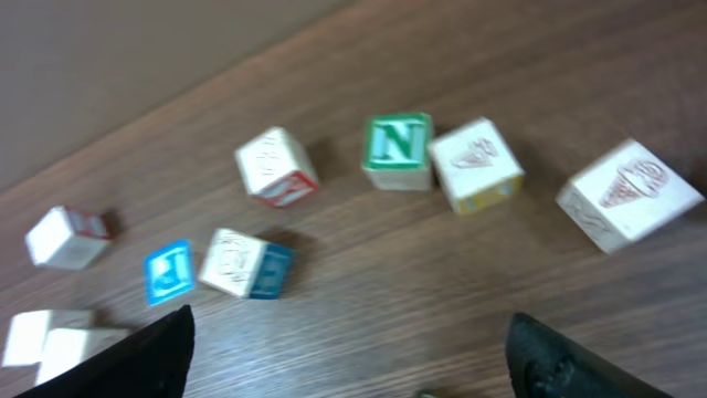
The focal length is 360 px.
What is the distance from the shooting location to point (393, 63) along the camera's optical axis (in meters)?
0.224

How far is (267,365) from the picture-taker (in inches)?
7.51

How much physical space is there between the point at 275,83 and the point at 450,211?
15.2 cm

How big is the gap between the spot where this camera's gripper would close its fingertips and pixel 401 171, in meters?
0.093

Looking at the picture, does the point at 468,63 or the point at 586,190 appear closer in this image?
the point at 586,190

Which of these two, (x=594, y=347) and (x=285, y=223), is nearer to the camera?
(x=594, y=347)

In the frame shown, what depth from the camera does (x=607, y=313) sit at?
149 mm

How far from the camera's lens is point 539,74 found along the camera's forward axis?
7.52 inches

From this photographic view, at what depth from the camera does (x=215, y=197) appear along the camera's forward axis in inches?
9.37

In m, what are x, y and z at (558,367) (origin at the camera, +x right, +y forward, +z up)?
(0.042, 0.072, -0.034)

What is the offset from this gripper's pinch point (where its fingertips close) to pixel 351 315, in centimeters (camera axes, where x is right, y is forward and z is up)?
(0.1, 9.0, -2.6)

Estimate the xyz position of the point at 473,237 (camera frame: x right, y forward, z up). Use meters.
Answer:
(0.061, 0.177, -0.019)

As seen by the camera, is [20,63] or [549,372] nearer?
[549,372]

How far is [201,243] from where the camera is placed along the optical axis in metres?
0.230

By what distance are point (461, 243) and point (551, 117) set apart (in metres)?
0.080

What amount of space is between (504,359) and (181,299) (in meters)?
0.167

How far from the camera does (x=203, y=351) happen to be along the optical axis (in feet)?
0.675

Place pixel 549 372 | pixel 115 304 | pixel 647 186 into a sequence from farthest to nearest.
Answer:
pixel 115 304
pixel 647 186
pixel 549 372

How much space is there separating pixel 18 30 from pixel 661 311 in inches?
13.74

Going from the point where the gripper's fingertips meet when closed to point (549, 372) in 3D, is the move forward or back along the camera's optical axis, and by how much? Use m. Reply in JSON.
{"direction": "back", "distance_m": 0.020}

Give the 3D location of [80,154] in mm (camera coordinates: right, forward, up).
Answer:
(-229, 300, 37)

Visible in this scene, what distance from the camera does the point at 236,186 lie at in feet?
0.772

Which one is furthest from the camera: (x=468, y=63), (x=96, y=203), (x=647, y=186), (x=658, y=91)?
(x=96, y=203)

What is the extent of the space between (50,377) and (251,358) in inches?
4.48

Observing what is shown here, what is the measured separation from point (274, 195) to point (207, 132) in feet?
0.318

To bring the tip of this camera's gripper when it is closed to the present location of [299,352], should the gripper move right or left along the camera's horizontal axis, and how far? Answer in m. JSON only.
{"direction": "left", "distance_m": 0.026}

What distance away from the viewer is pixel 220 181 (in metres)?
0.241
